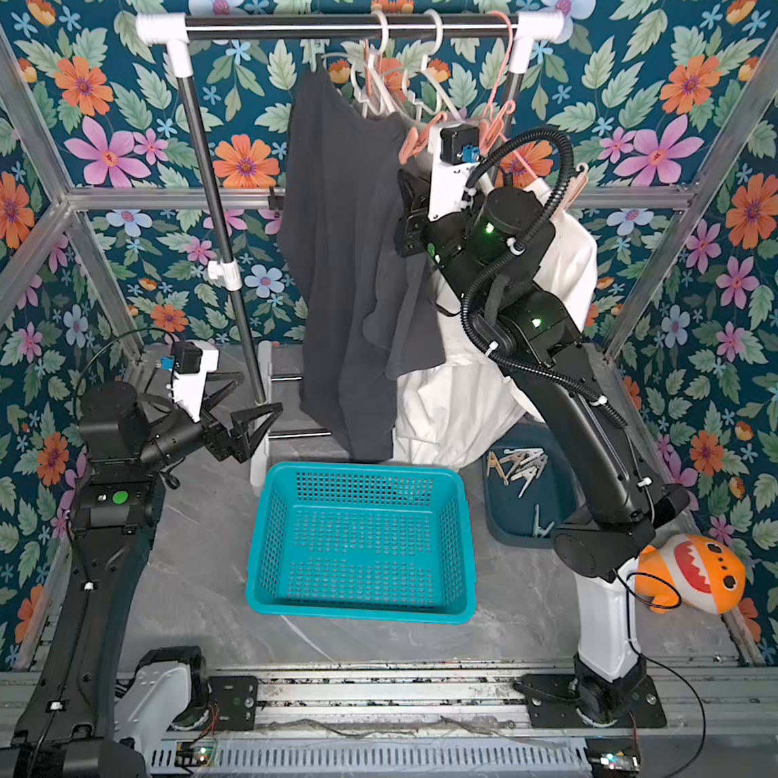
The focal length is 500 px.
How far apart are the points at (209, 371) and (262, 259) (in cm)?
54.8
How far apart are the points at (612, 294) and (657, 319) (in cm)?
11.2
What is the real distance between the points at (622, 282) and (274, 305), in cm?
79.6
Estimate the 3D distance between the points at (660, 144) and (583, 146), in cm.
13.3
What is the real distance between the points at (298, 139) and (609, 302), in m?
0.803
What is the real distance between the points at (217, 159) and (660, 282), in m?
0.947
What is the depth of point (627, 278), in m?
1.115
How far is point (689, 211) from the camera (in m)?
0.950
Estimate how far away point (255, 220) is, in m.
1.000
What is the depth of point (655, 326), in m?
1.112
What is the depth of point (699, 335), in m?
0.974
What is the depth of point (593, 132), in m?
0.869
